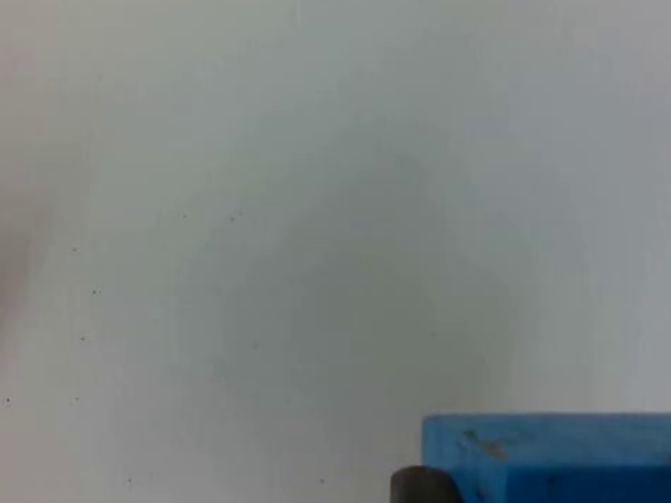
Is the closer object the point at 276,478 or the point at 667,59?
the point at 276,478

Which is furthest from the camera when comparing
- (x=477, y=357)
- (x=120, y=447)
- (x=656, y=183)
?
(x=656, y=183)

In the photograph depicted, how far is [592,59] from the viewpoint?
1.396 ft

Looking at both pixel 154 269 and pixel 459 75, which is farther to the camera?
pixel 459 75

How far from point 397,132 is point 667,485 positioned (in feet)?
1.04

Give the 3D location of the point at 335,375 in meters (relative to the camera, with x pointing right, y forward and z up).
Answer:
(0.000, 0.356, -0.052)

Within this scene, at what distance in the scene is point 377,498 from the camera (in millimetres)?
341

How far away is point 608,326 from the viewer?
0.38m

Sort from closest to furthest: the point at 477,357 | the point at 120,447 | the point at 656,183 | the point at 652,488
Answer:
the point at 652,488
the point at 120,447
the point at 477,357
the point at 656,183

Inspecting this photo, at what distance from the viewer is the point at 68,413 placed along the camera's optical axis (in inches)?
13.21

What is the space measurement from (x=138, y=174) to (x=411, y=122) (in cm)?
12.6

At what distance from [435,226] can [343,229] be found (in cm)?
4.1

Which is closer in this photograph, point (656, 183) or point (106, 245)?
point (106, 245)

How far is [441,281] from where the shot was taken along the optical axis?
37.7 cm

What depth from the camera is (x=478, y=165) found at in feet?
1.31

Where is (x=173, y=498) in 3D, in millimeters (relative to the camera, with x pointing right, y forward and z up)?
(-63, 330, -97)

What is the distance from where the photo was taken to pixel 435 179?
0.39 meters

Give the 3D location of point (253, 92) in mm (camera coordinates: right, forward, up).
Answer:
(-37, 395, 73)

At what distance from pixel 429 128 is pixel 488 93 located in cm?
3.5

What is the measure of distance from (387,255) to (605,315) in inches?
3.91

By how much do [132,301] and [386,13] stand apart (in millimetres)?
184

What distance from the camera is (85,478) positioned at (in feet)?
1.08

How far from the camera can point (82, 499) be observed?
1.068ft
